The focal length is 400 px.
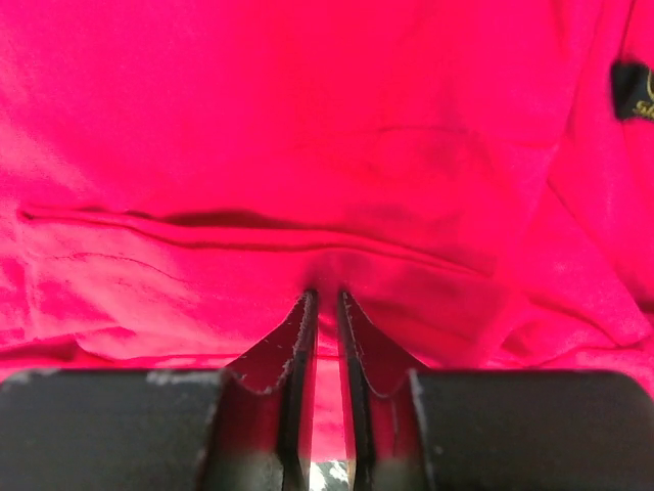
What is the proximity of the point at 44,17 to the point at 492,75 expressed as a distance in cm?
13.4

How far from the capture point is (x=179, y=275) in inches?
6.00

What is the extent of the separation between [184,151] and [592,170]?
0.134 meters

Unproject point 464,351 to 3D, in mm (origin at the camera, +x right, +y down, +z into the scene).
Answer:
(54, 41, 161)

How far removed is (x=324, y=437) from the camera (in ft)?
0.613

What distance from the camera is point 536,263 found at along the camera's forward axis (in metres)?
0.145

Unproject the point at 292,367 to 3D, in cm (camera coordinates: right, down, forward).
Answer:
(-0.8, 2.4, 8.2)

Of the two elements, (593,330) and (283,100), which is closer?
(283,100)

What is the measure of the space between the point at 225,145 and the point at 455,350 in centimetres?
11.7

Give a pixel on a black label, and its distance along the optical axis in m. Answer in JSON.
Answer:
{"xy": [631, 90], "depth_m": 0.111}

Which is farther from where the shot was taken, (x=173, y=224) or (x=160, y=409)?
(x=173, y=224)

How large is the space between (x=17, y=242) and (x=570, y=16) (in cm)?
20.4

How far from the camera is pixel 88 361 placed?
182mm

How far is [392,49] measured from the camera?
0.120 m

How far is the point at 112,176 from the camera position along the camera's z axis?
5.55 inches

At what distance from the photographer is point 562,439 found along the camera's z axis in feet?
0.101

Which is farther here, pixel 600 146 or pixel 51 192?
pixel 51 192

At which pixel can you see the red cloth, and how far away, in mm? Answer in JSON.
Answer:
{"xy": [307, 133], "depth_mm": 133}

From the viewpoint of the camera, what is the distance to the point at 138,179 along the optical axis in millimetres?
142
